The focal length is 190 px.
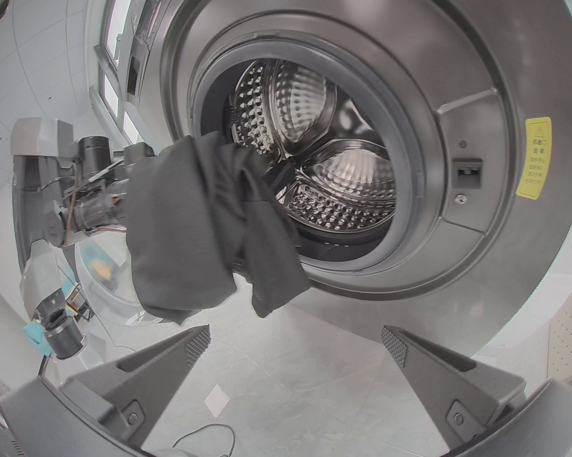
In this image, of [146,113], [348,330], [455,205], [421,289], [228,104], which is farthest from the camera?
[348,330]

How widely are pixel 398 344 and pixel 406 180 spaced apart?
11.6 centimetres

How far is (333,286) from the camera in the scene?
0.331 m

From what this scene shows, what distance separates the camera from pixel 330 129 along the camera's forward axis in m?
0.415

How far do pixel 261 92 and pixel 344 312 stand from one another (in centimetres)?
58.4

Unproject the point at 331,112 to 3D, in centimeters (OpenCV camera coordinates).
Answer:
(10.3, -26.7, 37.8)

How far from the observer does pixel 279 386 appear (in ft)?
1.416

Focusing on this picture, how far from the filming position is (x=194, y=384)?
20.51 inches

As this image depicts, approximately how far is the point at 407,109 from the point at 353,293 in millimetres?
282

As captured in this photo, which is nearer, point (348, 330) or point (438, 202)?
point (438, 202)

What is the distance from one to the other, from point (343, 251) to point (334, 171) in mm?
296

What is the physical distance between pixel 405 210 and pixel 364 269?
0.384 feet

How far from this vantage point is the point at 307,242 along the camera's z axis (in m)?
0.361

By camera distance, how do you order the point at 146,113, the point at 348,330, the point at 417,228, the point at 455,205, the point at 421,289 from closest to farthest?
the point at 455,205 < the point at 417,228 < the point at 421,289 < the point at 146,113 < the point at 348,330

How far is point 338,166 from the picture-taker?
489mm

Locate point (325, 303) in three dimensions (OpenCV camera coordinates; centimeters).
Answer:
(9.3, 17.7, 41.1)

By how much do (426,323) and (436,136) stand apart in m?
0.278

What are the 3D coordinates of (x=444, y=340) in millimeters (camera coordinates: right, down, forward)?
(275, 195, 226)

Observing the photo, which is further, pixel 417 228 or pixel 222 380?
pixel 222 380

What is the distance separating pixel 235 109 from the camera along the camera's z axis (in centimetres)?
26.0

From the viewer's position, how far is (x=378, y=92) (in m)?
0.097

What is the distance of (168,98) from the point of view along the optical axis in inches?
8.71
